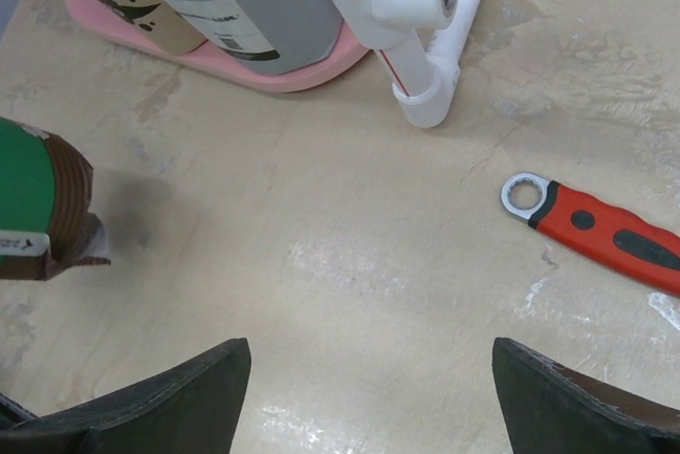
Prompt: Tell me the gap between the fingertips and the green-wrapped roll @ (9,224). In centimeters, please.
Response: Around 26.9 centimeters.

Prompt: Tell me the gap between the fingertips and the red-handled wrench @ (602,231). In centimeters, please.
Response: Around 19.7 centimeters.

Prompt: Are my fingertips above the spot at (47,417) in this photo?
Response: Yes.

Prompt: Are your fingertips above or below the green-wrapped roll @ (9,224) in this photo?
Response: Below.

